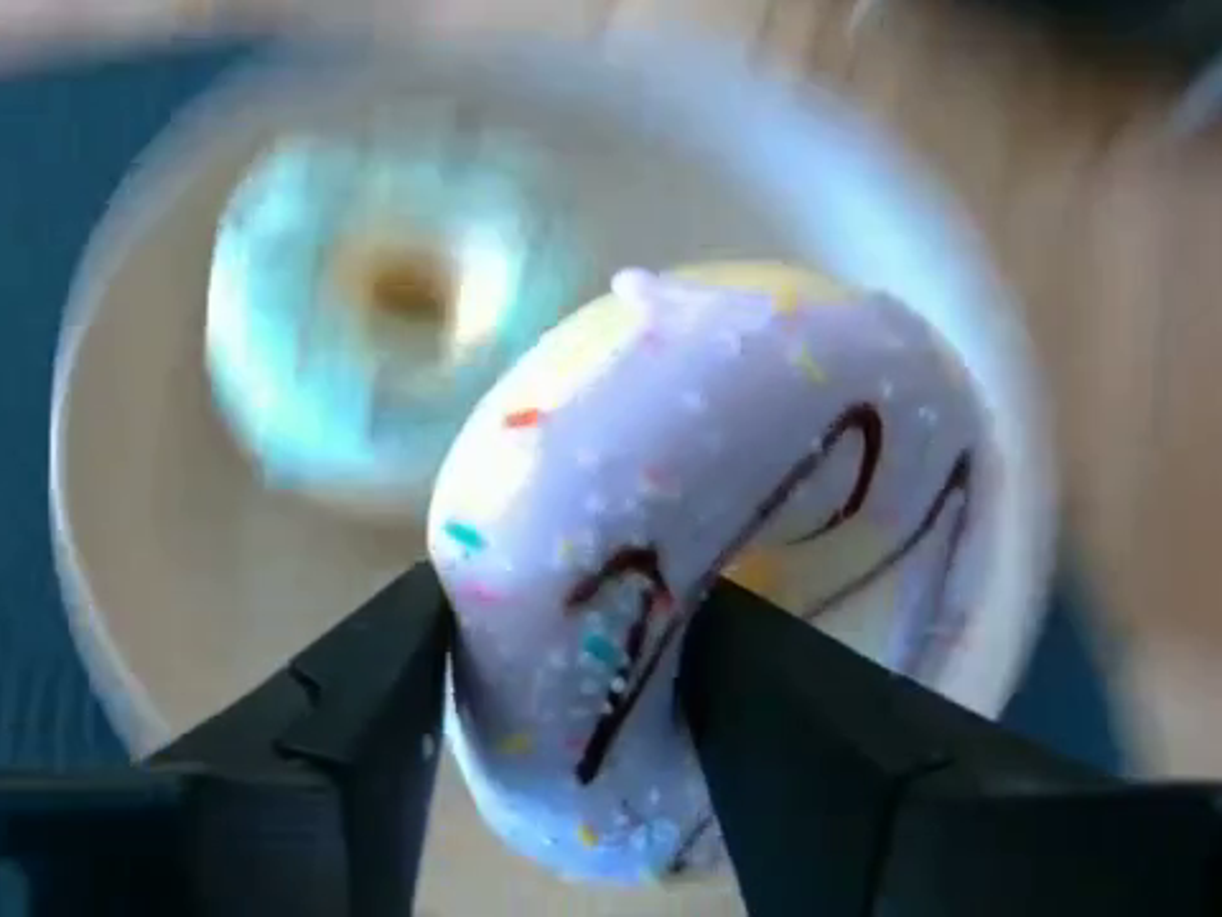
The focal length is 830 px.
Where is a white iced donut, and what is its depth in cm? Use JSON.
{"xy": [701, 510], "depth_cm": 8.5}
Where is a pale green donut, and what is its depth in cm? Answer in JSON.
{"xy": [350, 319], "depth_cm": 15.9}
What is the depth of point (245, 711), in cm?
6.5
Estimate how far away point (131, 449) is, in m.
0.163
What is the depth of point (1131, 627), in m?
0.202
